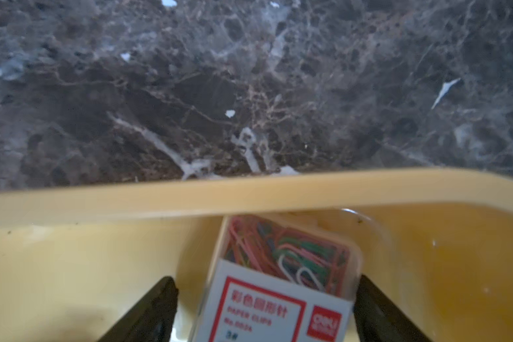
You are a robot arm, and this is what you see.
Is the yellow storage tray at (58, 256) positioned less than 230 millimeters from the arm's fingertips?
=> yes
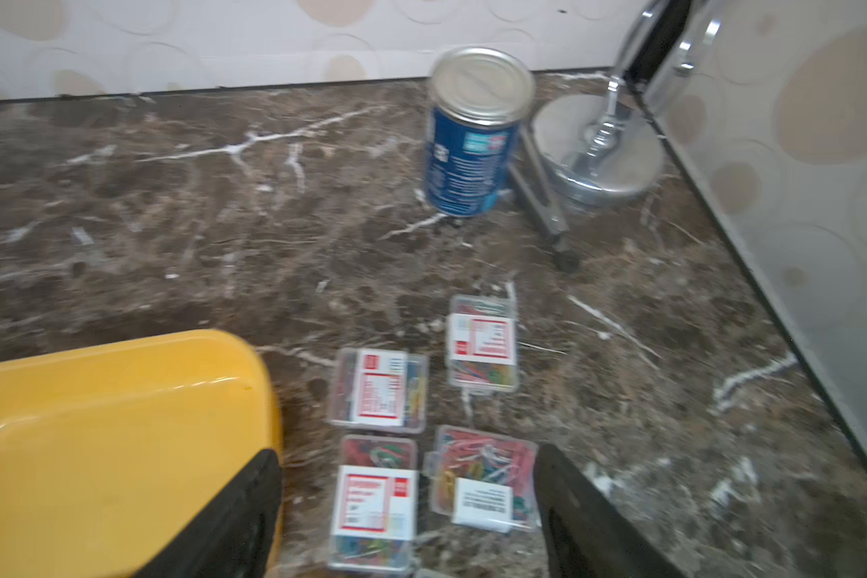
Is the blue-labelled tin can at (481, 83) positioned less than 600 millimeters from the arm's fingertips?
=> yes
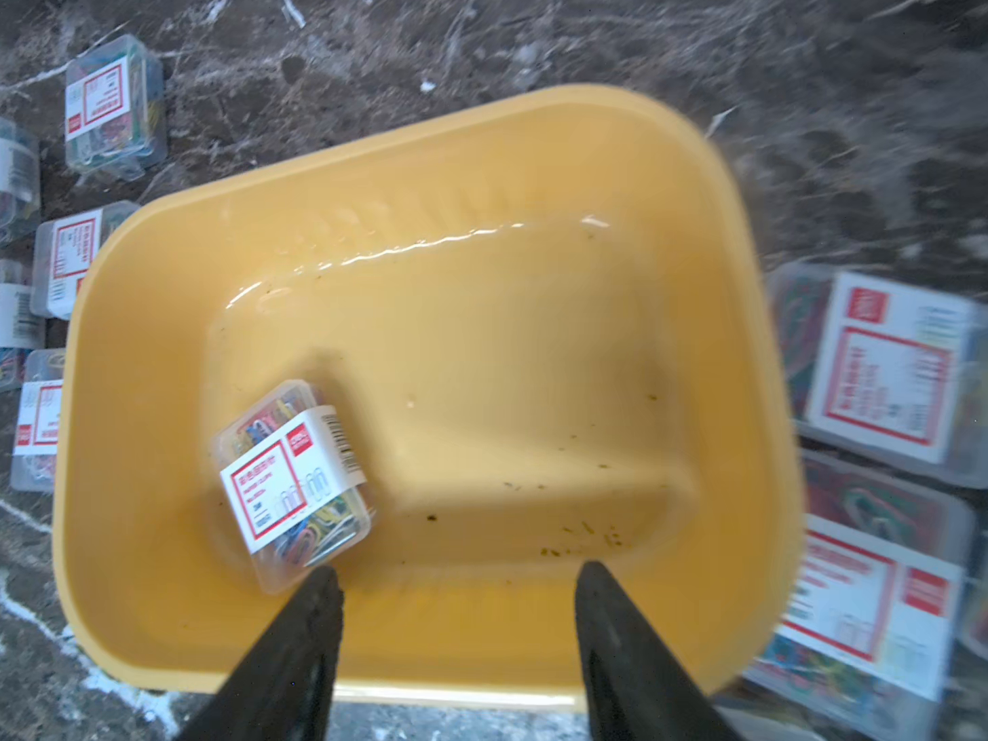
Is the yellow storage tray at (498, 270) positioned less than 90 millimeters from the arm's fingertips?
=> no
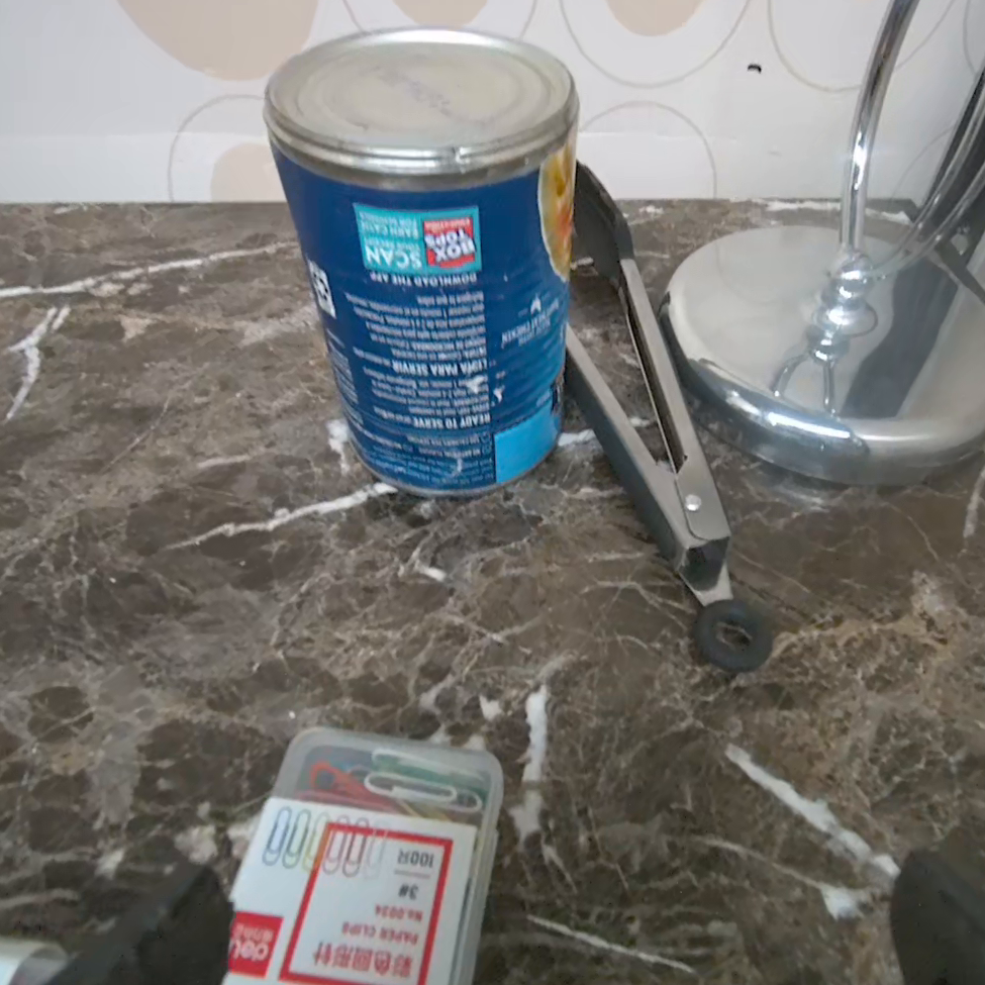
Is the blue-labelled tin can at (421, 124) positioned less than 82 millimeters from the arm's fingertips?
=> no
